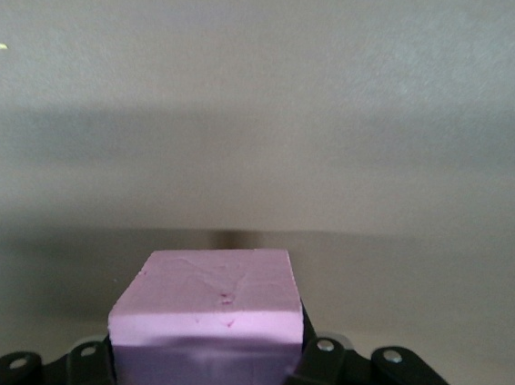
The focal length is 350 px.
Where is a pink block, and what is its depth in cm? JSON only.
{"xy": [206, 324], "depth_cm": 10.7}
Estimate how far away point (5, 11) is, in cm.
18.7
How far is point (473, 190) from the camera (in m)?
0.19
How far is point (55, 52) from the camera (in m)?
0.19
